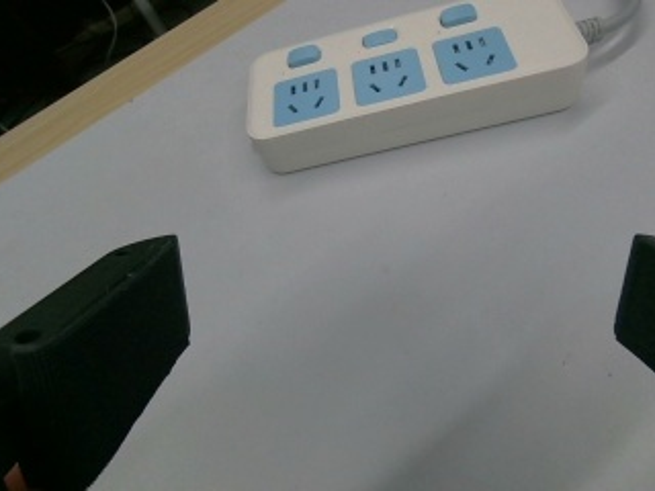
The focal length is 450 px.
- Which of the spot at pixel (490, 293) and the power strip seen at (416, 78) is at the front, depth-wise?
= spot at pixel (490, 293)
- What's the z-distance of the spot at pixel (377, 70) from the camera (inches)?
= 8.7
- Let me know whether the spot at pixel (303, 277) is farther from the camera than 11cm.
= Yep
